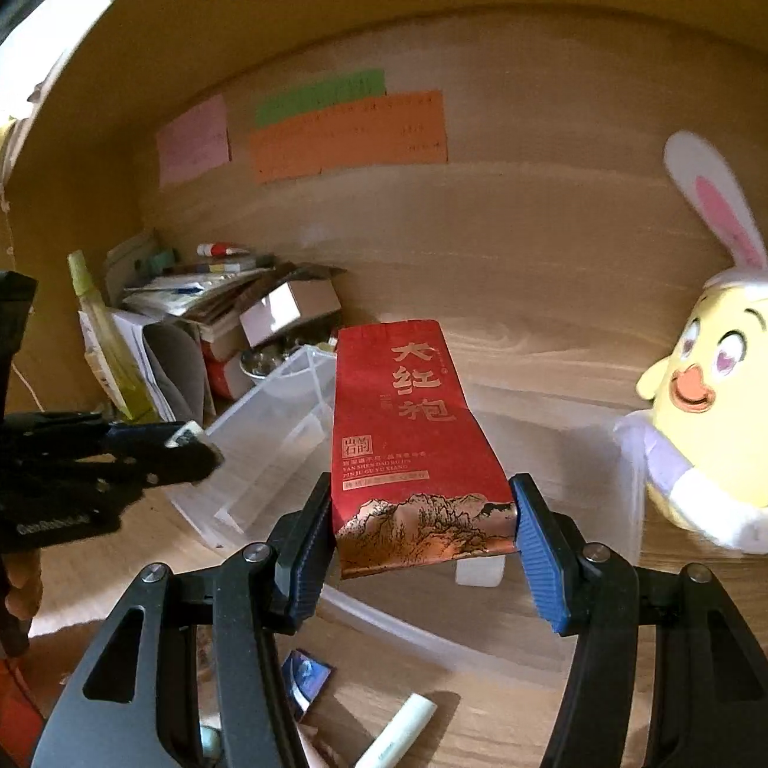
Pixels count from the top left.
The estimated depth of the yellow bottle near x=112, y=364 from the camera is 28.0 centimeters.
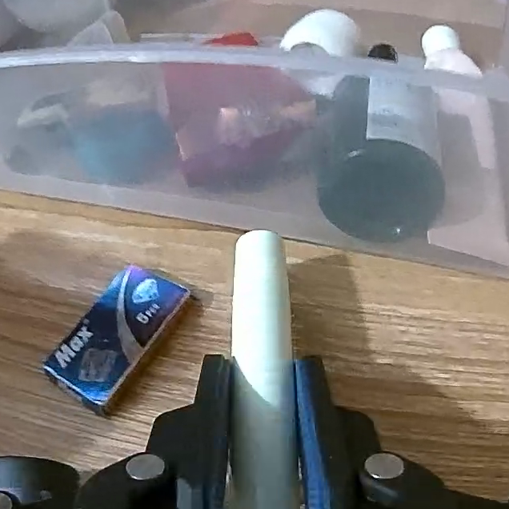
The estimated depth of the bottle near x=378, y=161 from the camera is 13.5 centimeters.
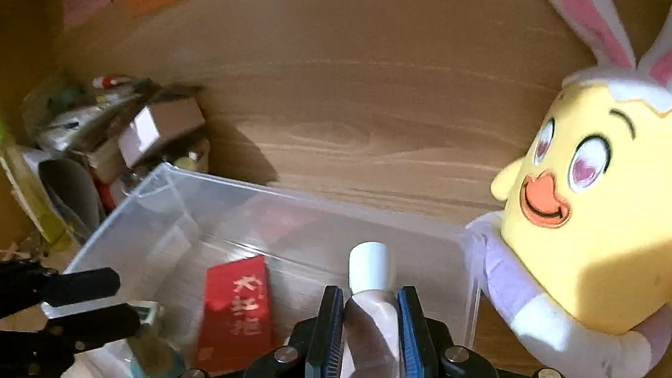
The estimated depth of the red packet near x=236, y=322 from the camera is 19.0 centimeters.
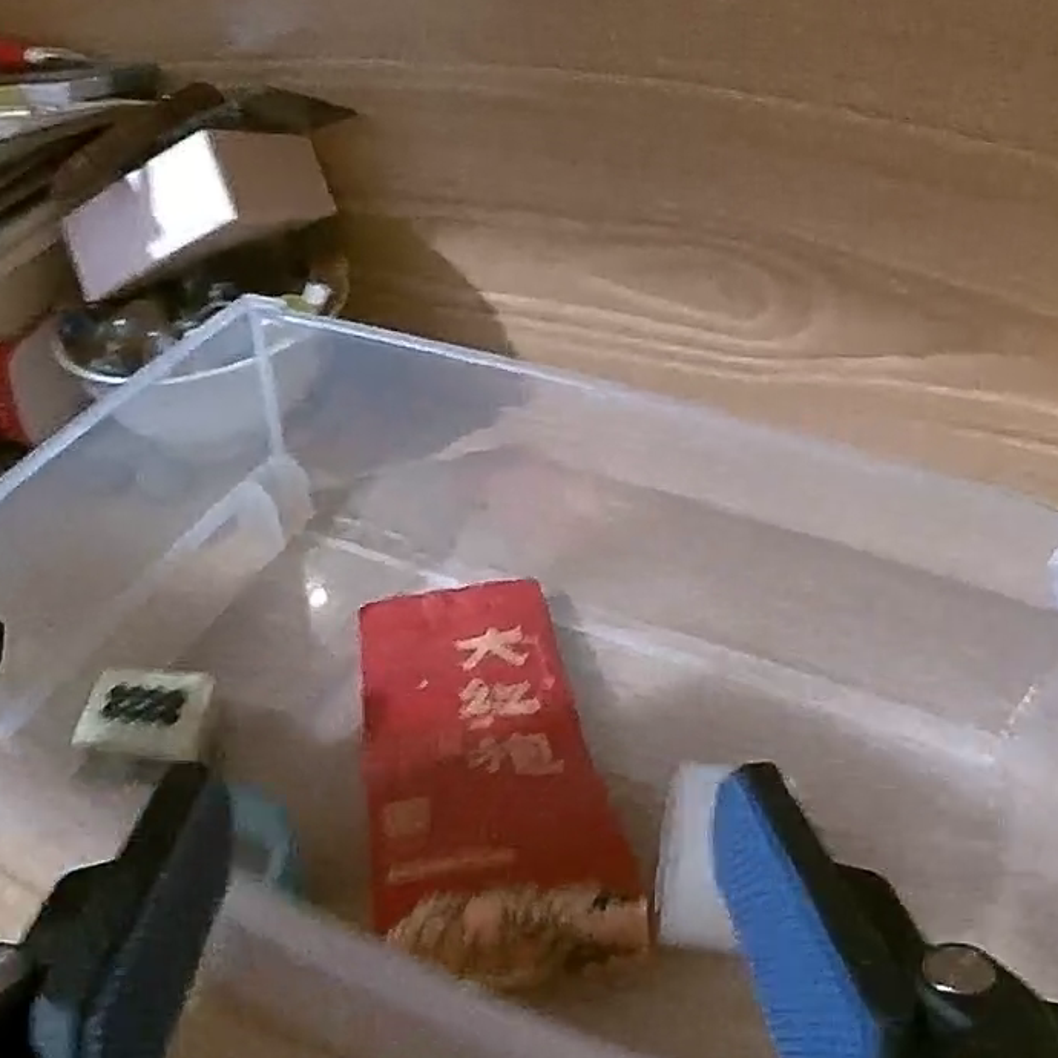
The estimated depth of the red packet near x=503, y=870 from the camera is 18.4 centimeters.
